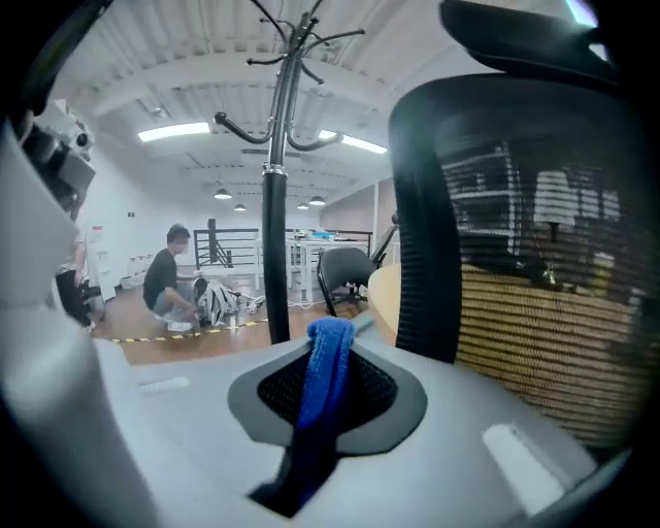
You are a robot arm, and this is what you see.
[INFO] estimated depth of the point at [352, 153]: 335.5 cm
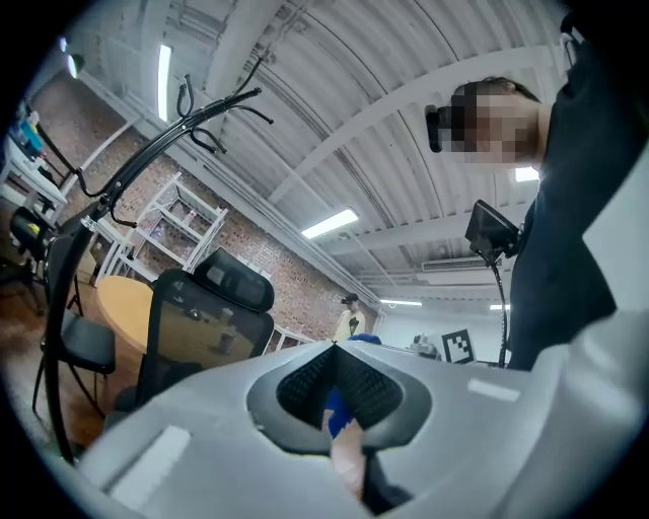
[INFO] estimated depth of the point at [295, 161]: 212.0 cm
